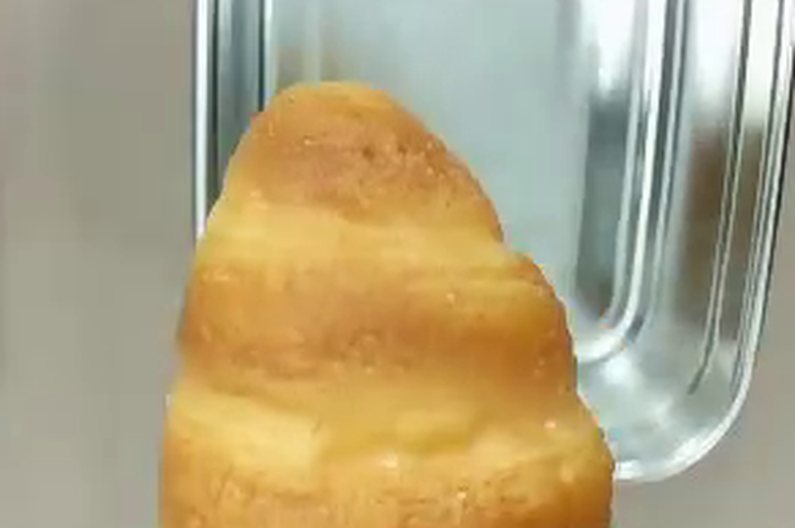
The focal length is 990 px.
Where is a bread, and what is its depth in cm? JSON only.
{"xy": [385, 502], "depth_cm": 9.4}
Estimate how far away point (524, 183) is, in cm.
26.1
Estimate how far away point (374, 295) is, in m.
0.10
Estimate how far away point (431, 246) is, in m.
0.10
